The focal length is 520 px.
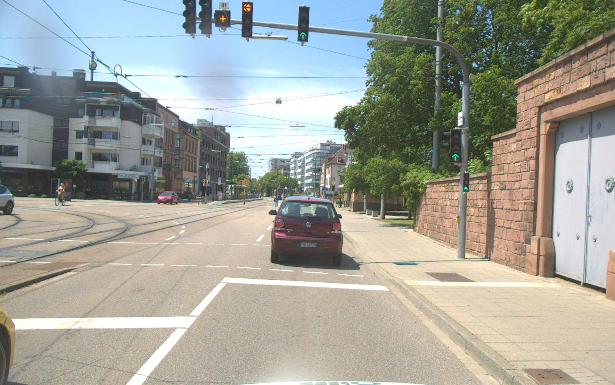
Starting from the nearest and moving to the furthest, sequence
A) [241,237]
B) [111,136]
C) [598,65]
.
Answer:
[598,65] < [241,237] < [111,136]

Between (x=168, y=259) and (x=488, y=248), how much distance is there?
790 cm

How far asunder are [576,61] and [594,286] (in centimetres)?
372

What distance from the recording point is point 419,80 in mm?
23064

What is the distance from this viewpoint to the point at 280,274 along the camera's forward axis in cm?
982

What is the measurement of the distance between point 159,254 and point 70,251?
247 centimetres

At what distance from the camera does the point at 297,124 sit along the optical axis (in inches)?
2236

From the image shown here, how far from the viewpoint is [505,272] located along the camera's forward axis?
34.2 ft

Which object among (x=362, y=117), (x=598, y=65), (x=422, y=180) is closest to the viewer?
(x=598, y=65)

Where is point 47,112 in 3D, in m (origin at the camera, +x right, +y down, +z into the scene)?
(-34.26, -9.42, 66.82)

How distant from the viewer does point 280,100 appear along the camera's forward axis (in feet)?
133

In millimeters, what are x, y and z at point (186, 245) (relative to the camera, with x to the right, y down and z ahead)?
(-3582, 1527, 14731)

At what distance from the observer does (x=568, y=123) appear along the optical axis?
9.80 m

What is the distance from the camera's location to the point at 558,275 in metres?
10.0

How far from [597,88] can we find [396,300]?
4.67 m

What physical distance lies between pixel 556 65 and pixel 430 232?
33.0 ft

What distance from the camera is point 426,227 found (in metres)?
19.7

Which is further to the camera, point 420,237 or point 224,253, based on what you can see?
point 420,237

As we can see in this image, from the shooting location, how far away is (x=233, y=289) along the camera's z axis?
814 centimetres

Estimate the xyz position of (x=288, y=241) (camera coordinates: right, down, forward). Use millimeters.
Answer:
(-503, 1047, 10882)

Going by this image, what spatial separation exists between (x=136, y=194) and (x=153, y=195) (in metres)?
2.45

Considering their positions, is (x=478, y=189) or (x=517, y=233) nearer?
(x=517, y=233)

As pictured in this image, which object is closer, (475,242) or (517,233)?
(517,233)
